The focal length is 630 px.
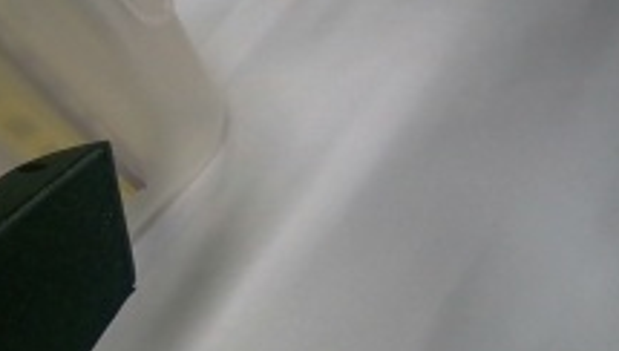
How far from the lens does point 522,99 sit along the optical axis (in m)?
0.180

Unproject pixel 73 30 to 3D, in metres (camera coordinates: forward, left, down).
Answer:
(0.157, 0.055, -0.035)

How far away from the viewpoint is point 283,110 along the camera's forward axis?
0.705 ft

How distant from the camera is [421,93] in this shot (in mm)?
196

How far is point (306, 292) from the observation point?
6.70 inches

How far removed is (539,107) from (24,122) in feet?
0.444

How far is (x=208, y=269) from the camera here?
0.188 metres

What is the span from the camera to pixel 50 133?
0.163 meters

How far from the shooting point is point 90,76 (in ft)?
0.543

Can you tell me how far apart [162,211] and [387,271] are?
8.1 cm

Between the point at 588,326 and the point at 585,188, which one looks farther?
the point at 585,188

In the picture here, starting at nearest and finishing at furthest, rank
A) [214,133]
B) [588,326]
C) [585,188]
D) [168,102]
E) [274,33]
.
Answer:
[588,326], [585,188], [168,102], [214,133], [274,33]

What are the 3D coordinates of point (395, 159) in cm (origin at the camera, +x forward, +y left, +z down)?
(18.5, -2.6, -0.5)

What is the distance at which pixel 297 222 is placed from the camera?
18.5 centimetres

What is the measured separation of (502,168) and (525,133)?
13 millimetres

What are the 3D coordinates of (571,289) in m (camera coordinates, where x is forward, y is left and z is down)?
(0.142, -0.062, 0.027)

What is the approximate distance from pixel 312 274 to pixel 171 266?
0.047 meters

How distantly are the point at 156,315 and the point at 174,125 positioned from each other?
56 mm

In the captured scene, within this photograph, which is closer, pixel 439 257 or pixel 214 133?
pixel 439 257

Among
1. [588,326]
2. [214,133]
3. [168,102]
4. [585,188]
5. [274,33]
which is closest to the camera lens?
[588,326]

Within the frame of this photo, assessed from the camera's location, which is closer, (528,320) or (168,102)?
(528,320)

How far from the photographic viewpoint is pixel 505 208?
0.161 m

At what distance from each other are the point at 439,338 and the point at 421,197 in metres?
0.042
